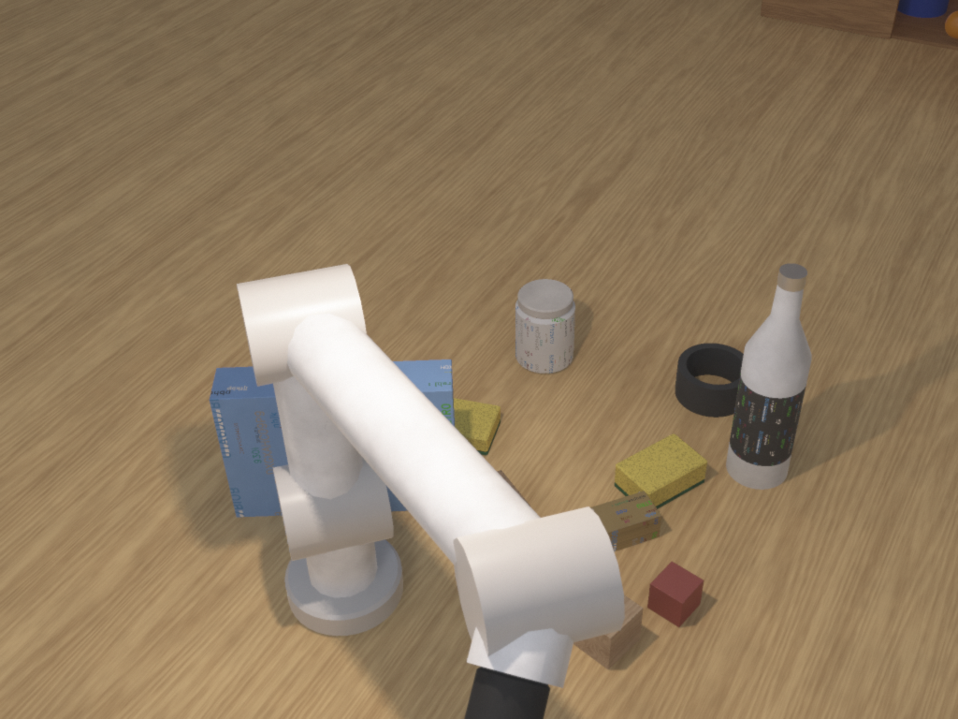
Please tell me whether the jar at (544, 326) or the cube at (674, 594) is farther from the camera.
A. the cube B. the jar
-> B
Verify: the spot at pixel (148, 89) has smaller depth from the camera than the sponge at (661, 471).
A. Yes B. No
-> B
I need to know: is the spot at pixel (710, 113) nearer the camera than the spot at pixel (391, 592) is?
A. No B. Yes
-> A
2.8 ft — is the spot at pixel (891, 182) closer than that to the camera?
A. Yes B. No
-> B
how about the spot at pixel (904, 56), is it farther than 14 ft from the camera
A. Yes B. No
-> B
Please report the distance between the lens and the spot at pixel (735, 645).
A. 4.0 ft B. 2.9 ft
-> A
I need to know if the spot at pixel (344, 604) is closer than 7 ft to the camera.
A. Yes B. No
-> A
